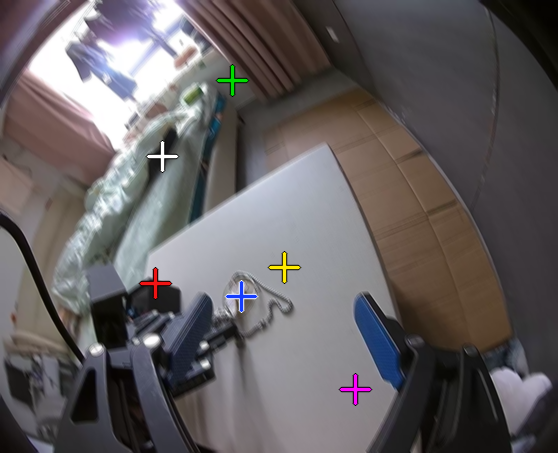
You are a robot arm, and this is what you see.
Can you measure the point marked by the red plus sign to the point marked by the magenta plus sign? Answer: About 0.284 metres, straight-line.
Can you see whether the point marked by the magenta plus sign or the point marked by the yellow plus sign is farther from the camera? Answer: The point marked by the yellow plus sign, by depth.
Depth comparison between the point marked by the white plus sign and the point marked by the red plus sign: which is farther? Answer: That's the point marked by the white plus sign.
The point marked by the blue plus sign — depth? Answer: Close to 0.236 metres.
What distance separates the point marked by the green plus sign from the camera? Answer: The depth is 1.239 metres.
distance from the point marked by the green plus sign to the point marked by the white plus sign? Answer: The distance is about 1.021 metres.
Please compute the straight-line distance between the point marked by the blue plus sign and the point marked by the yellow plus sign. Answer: They're about 0.063 metres apart.
